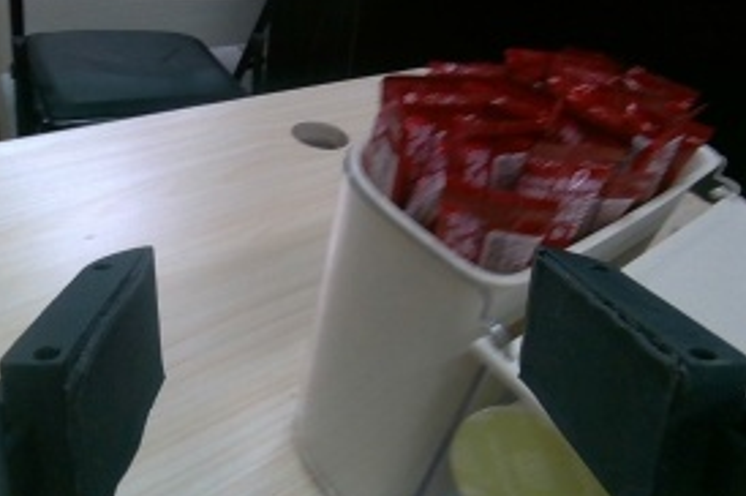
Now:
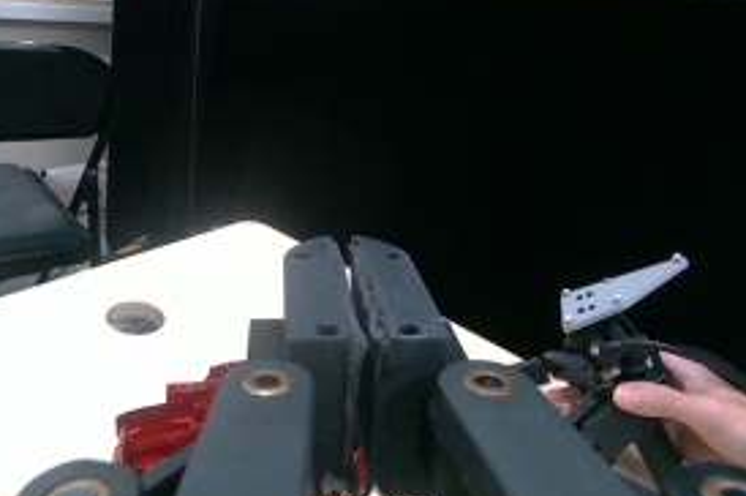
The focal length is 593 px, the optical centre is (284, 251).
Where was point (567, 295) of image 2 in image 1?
out of view
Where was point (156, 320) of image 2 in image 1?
[340, 141]
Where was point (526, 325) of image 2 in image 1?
hidden
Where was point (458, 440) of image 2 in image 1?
on the gripper
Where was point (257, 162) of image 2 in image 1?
[422, 42]
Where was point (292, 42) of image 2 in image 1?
out of view
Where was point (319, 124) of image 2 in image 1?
out of view
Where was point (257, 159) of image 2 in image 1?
[422, 39]
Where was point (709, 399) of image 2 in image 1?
out of view
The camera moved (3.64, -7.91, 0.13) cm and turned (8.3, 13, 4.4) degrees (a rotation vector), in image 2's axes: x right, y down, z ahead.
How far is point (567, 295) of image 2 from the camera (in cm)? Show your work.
In image 1: out of view, so can't triangulate
Depth ≈ 43.2 cm
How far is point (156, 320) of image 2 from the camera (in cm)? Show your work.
In image 1: (340, 141)
Lens distortion: small
Without the rotation = (340, 141) rotated by (-8.3, -13, -4.4) degrees = (200, 229)
Shift in y = 229 - 320 = -91 px
Pixels from centre = 229 - 251 = -22 px
Depth = (focal length × move down - pixels from centre × move ahead) / shift = (593 × (-7.91) - (-22) × 0.13) / (-91) = (-4690.63 - (-2.86)) / (-91) = -4687.77 / (-91) = 51.5 cm
